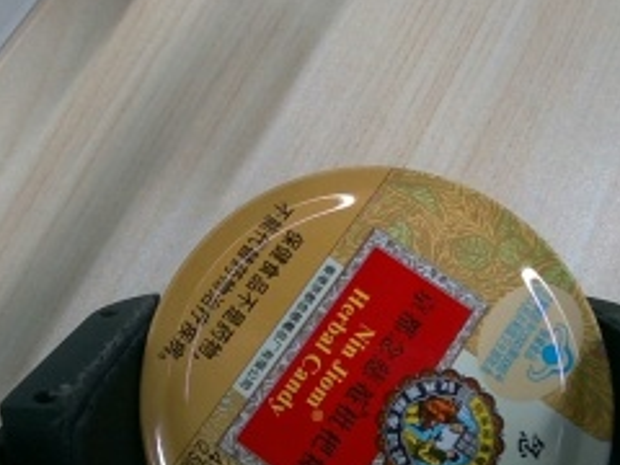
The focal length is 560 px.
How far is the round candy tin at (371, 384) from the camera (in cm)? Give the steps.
True size ≈ 6.4 cm
Edges: (143, 384), (608, 384)
Size in pixels = 608 − 143 = 465 px
Distance from the camera = focal length × true size / size in pixels = 560 × 6.4 / 465 = 7.7 cm
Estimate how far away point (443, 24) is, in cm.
12.9
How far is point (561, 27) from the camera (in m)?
0.13
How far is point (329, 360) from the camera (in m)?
0.07
